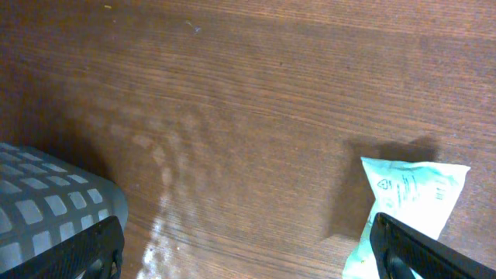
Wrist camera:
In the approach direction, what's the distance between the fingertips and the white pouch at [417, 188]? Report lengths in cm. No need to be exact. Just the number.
10
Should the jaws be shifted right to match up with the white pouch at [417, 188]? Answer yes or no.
Yes
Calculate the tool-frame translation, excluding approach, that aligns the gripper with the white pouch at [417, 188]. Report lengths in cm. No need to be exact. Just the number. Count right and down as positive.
(14, 6)
